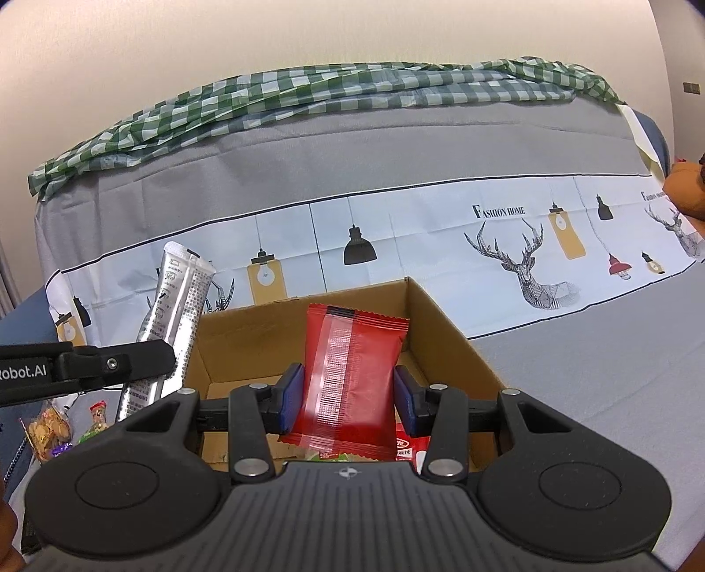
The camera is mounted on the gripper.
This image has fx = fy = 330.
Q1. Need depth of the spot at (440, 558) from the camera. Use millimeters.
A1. Approximately 35 mm

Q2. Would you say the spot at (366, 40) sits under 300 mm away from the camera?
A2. No

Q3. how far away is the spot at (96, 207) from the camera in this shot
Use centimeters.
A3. Approximately 50.1 cm

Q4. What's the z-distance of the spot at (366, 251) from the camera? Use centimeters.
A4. Approximately 57.5 cm

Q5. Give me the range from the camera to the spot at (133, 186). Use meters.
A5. Approximately 0.510 m

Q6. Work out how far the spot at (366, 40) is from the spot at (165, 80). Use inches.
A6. Approximately 19.8 in

